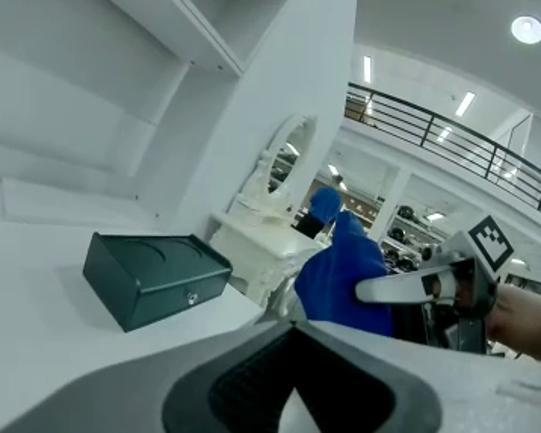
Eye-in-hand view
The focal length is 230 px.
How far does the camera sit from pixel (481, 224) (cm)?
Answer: 19
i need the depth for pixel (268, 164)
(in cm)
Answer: 135
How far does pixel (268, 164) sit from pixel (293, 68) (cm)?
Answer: 57
